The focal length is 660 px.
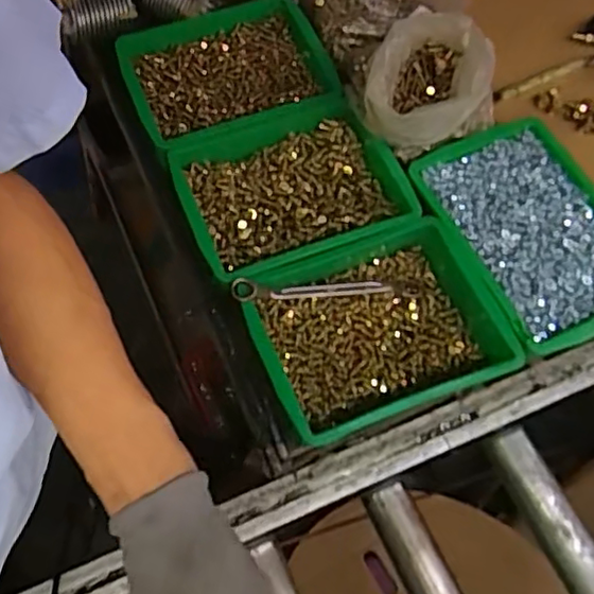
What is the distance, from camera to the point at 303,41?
0.840 m

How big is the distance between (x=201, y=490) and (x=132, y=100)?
0.516m

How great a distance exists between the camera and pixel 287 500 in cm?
70.1

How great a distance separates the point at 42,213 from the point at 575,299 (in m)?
0.580

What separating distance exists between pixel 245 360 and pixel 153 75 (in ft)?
1.261

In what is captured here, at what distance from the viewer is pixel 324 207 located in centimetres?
79.5

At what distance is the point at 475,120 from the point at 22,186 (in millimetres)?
568

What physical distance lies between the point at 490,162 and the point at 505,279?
145 mm

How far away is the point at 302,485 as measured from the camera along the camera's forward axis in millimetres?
709

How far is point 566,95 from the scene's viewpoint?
3.066 ft

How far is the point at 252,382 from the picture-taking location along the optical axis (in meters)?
0.716

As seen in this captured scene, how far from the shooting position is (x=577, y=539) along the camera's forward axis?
76.2 centimetres

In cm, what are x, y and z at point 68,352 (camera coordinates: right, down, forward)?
(-14.0, 3.3, 38.7)

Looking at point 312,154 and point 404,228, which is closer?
point 404,228

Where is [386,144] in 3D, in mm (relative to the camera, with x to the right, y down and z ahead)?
(101, -184, 798)

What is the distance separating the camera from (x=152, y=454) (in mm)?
397

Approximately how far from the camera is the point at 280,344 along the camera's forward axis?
28.49 inches

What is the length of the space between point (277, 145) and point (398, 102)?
14.8cm

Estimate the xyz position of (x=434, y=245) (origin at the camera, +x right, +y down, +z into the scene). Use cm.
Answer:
(14.3, -6.1, 75.4)
